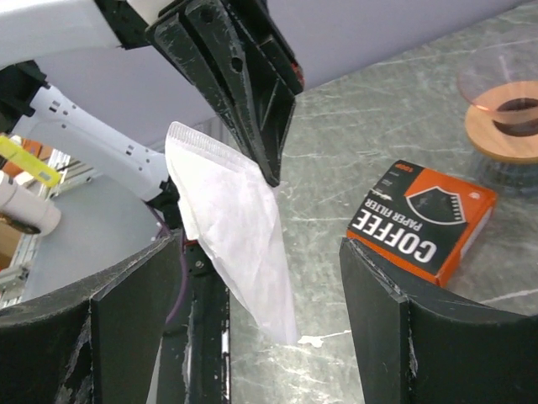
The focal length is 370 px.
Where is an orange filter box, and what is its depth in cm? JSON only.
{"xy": [421, 218], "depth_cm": 45.8}
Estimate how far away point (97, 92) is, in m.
0.772
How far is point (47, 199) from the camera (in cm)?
95.8
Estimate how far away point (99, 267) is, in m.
0.734
